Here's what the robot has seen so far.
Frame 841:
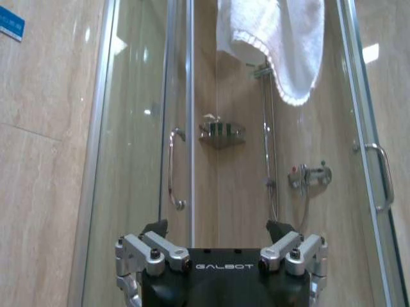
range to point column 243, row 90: 53 in
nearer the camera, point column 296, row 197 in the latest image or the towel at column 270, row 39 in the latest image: The towel at column 270, row 39 in the latest image
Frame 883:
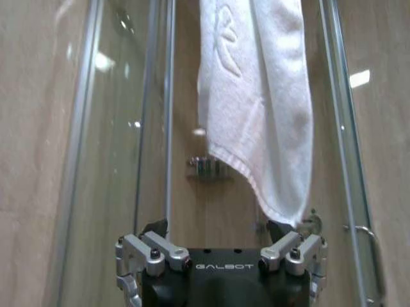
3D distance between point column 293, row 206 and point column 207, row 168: 33 in
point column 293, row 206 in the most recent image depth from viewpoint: 15 in
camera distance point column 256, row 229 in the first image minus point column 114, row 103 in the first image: 14 in
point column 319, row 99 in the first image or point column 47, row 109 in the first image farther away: Point column 319, row 99 in the first image
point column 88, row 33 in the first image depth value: 32 in
